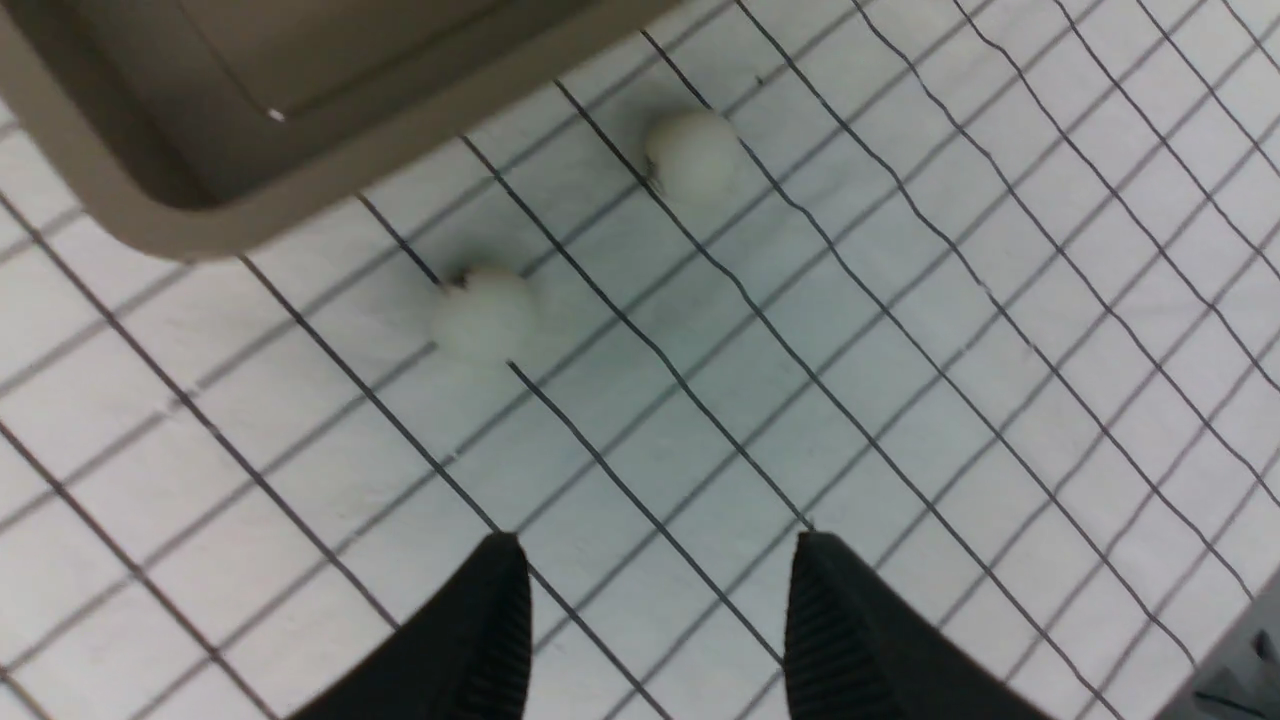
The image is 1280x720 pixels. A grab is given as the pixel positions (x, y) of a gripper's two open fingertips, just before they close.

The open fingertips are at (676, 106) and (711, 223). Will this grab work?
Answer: Yes

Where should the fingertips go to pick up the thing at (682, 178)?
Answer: [[650, 246], [718, 94]]

